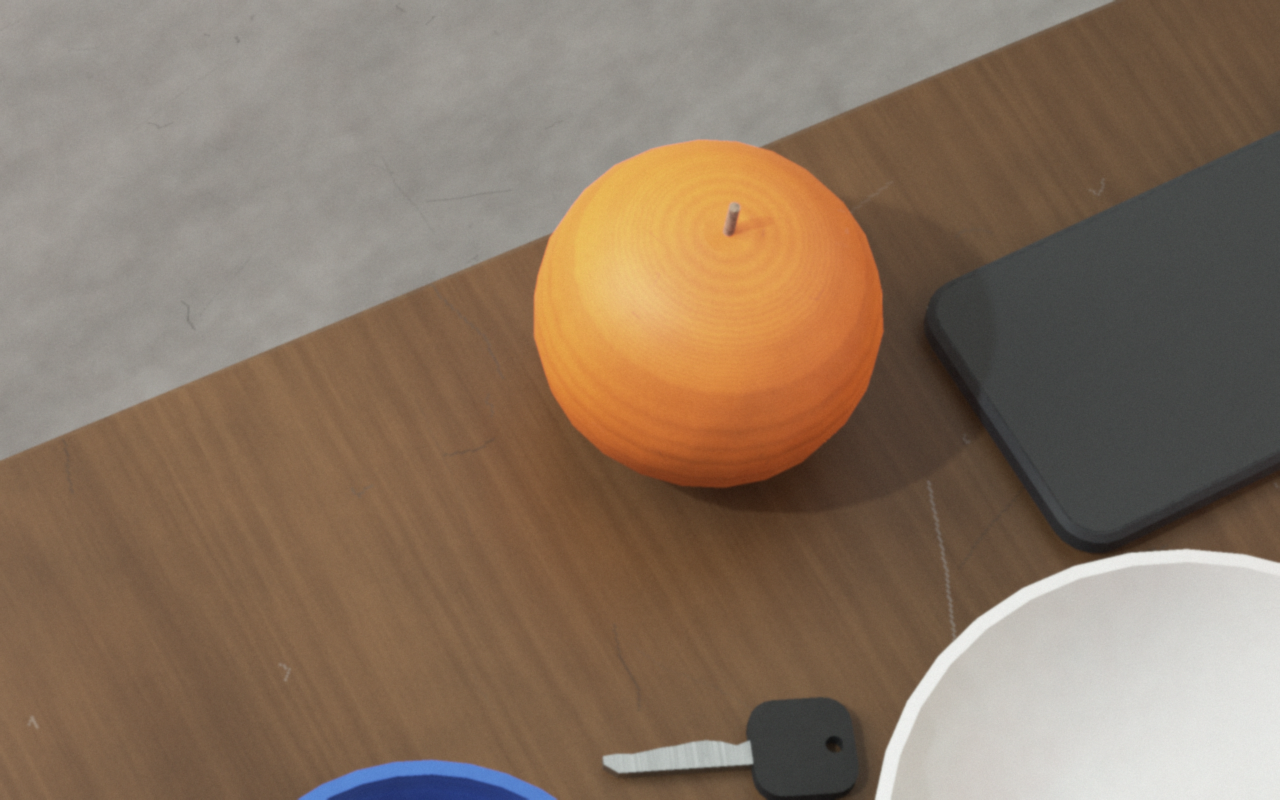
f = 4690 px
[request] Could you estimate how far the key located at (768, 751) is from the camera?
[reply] 1015 millimetres
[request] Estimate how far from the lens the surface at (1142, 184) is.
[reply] 1100 millimetres
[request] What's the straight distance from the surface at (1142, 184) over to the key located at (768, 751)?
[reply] 177 millimetres
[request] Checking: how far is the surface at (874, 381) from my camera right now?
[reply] 1067 millimetres
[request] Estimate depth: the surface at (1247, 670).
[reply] 1027 millimetres
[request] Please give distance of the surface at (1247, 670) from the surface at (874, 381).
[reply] 109 millimetres
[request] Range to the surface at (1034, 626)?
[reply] 1013 millimetres
